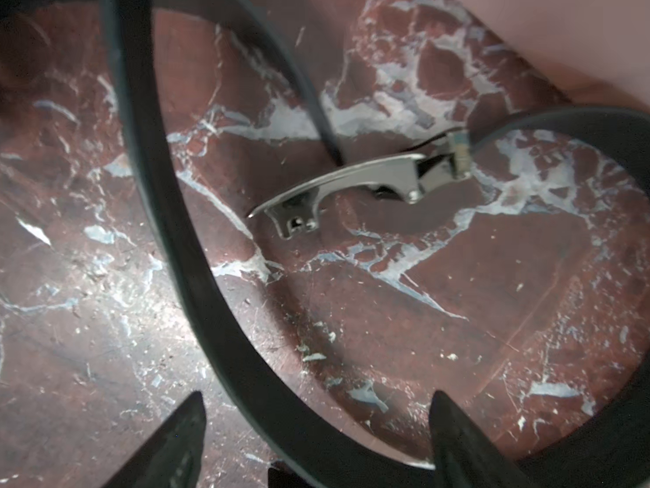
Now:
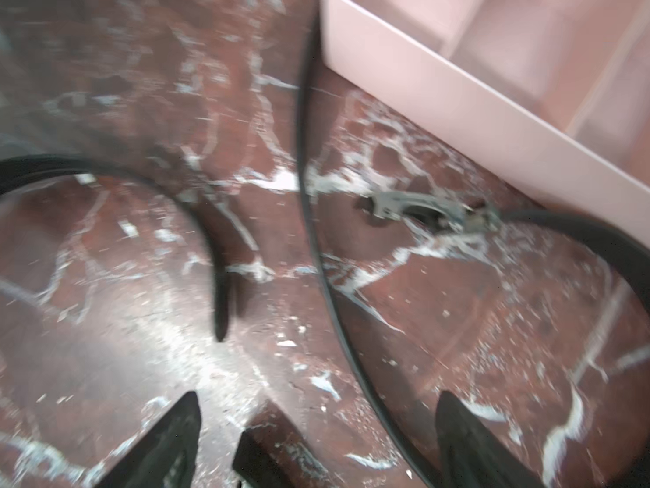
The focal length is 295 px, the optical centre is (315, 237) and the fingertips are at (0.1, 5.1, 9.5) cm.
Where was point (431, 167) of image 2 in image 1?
[507, 78]
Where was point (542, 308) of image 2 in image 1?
[634, 261]
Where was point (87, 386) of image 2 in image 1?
[37, 457]
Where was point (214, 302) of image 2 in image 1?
[196, 328]
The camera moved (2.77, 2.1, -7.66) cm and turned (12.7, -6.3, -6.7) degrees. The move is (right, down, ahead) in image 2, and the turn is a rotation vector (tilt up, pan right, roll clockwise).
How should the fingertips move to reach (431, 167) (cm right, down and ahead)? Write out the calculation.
In image 1: (507, 78)
Lens distortion: small
With the camera's turn undone = (507, 78) rotated by (-12.7, 6.3, 6.7) degrees = (552, 170)
Parallax in x = 552 − 431 = 121 px
Pixels from centre = 552 − 315 = 237 px
Depth = (focal length × move right − pixels from centre × move ahead) ÷ parallax = (295 × 2.77 − 237 × (-7.66)) ÷ 121 = (817.15 − (-1815.42)) ÷ 121 = 2632.57 ÷ 121 = 21.8 cm
Right of the camera ≈ 8.5 cm
Down from the camera ≈ -4.8 cm
Offset = (right, down, depth) − fingertips = (8.5, -4.8, 21.8) − (0.1, 5.1, 9.5) = (8.4, -9.9, 12.3) cm
Between the fingers? no
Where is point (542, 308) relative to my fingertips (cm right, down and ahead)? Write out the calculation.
In image 1: (634, 261)
Lens distortion: small
With the camera's turn undone = (634, 261) rotated by (-12.7, 6.3, 6.7) degrees = (729, 386)
Parallax in x = 729 − 542 = 187 px
Pixels from centre = 729 − 315 = 414 px
Depth = (focal length × move right − pixels from centre × move ahead) ÷ parallax = (295 × 2.77 − 414 × (-7.66)) ÷ 187 = (817.15 − (-3171.24)) ÷ 187 = 3988.39 ÷ 187 = 21.3 cm
Right of the camera ≈ 16.4 cm
Down from the camera ≈ 4.8 cm
Offset = (right, down, depth) − fingertips = (16.4, 4.8, 21.3) − (0.1, 5.1, 9.5) = (16.3, -0.3, 11.8) cm
Between the fingers? no
